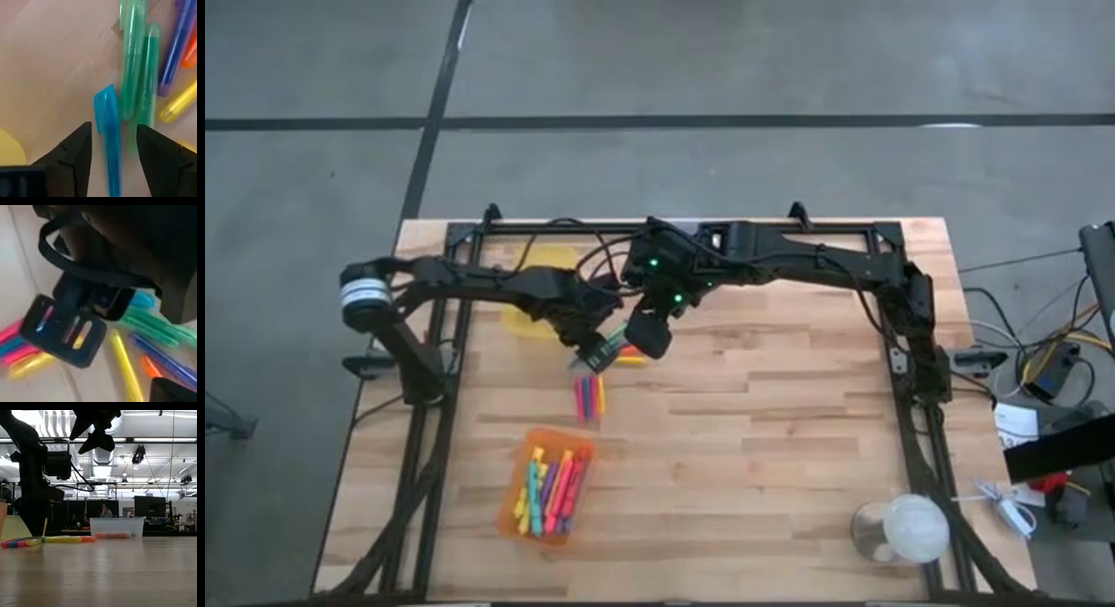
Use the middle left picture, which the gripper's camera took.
> Guess how far point (x=34, y=336) is from the lens.
I'd say 9.5 inches.
> I'm trying to tell which is farther from the camera, point (x=164, y=240) or point (x=16, y=387).
That's point (x=16, y=387).
> Can you tell how far point (x=167, y=357) is from the camera?
Roughly 13.0 inches from the viewpoint.
> What is the distance between the camera and point (x=190, y=380)?
About 12.6 inches.
> Of point (x=102, y=266) and point (x=30, y=357), which is a longer way from the camera?
Farther: point (x=30, y=357)
> Taking depth into account, what's the distance between point (x=34, y=336) and point (x=102, y=266)?
About 2.5 inches, straight-line.
